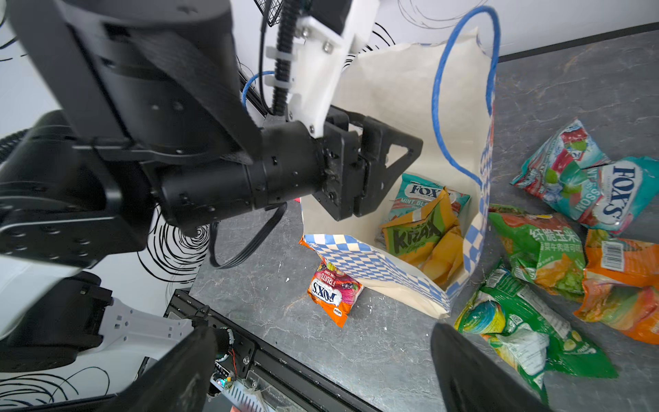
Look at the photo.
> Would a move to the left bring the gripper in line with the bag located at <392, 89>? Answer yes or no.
No
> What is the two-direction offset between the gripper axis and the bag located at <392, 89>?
Move 11.6 centimeters right and 7.5 centimeters up.
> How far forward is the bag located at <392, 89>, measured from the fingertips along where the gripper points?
33.7 centimeters in the pointing direction.
